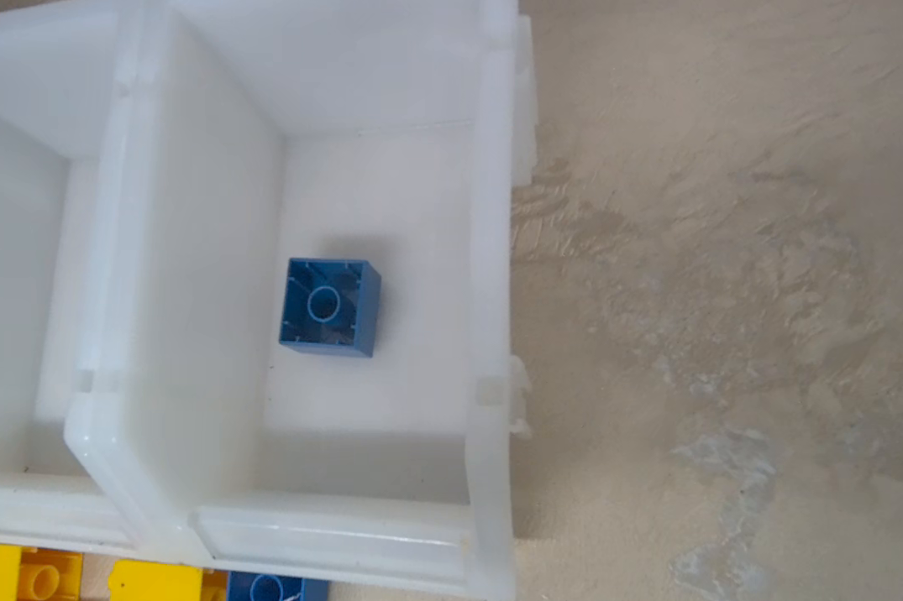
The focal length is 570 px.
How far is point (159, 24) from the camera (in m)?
0.185
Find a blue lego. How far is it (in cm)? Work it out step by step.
Position in the image: (330, 291)
Edges: (284, 300), (377, 311)
Apparent size = √((377 - 284)² + (311 - 300)²) = 94 px
Physical size ≈ 3.6 cm
Depth = focal length × physical size / apparent size = 570 × 3.6 / 94 = 21.8 cm
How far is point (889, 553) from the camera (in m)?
0.181
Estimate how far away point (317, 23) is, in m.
0.193
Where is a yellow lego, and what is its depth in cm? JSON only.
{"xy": [11, 589], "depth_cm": 22.7}
